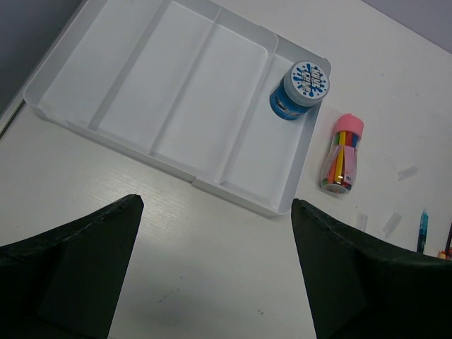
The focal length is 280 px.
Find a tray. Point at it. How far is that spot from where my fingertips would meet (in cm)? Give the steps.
Where the fingertips would meet: pixel (214, 203), depth ~ 14.9 cm
Tray: pixel (167, 81), depth ~ 40.7 cm
Ahead = object depth - fingertip depth = 40.7 - 14.9 = 25.8 cm
Right of the fingertips ~ -8.1 cm
Down from the fingertips ~ -15.0 cm
Total distance = sqrt(ahead**2 + right**2 + down**2) = sqrt(25.8**2 + (-8.1)**2 + (-15.0)**2) = 30.9 cm
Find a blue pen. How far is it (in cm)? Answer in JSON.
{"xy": [424, 219], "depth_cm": 47.2}
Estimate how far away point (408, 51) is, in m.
0.558
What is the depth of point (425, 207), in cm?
48.0
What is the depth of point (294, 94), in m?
0.384
